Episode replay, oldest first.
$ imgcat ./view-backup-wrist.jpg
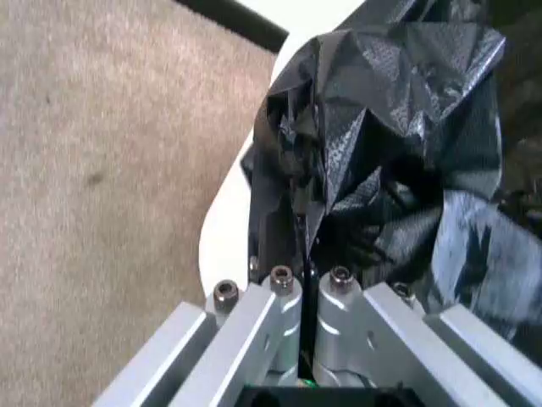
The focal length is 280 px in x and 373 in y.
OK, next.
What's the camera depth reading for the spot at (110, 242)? about 35.5cm
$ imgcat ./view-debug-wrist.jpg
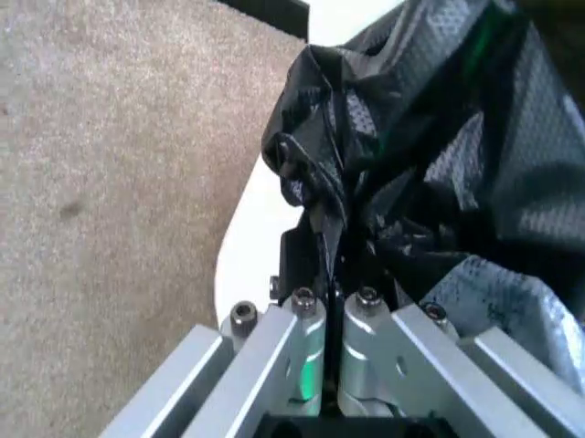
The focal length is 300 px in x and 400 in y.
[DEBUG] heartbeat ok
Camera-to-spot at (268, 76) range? about 49.0cm
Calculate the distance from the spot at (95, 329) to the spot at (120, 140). about 16.0cm
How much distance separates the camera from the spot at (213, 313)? about 33.2cm
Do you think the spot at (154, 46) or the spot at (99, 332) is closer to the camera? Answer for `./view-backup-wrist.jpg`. the spot at (99, 332)
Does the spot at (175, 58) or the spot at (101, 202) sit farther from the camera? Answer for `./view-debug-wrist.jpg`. the spot at (175, 58)
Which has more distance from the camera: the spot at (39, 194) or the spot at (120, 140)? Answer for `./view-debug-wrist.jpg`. the spot at (120, 140)
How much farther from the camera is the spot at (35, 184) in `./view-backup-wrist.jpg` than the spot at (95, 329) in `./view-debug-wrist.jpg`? 5.4cm
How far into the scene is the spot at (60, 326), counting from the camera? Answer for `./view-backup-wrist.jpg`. about 30.7cm
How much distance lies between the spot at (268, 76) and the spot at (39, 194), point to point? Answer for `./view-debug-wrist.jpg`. about 33.3cm
